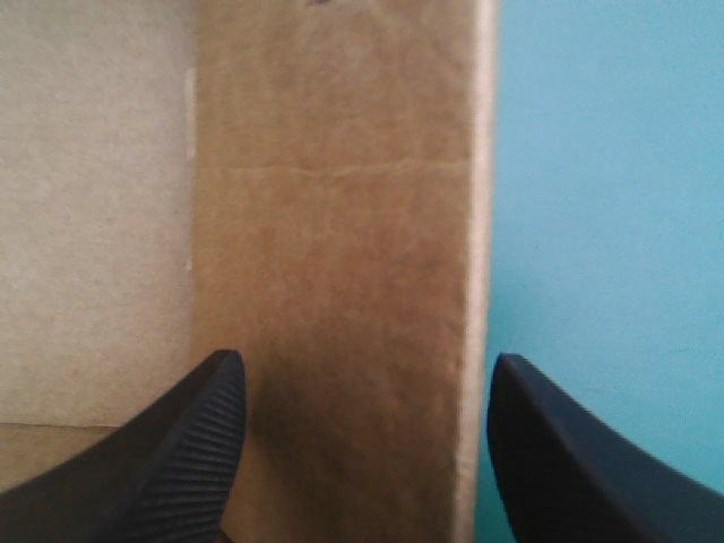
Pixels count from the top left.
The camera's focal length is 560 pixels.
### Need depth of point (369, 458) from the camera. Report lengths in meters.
0.096 meters

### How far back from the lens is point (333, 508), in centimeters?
10.5 centimeters

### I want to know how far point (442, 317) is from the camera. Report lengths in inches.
3.3 inches

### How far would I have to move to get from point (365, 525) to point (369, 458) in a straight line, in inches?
0.5 inches

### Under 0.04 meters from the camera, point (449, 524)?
No

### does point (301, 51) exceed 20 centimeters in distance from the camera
No

